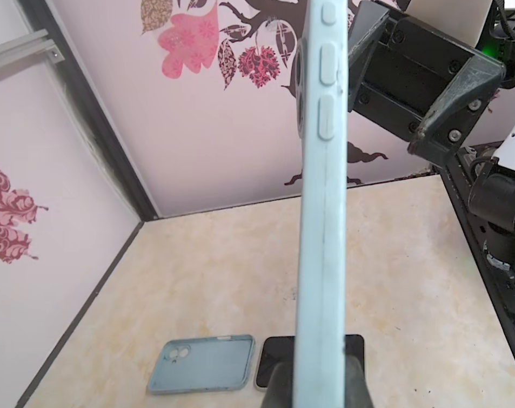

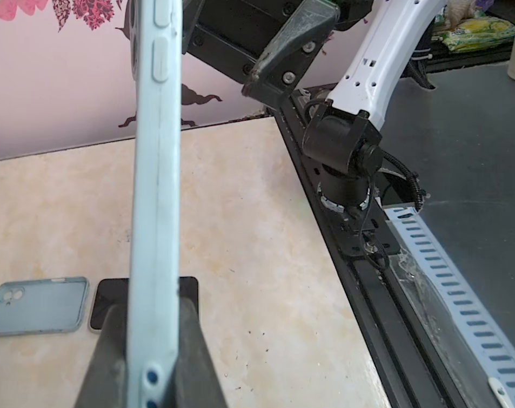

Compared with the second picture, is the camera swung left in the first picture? Yes.
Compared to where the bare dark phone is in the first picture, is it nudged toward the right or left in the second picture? Left.
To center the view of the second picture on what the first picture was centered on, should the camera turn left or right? Left.
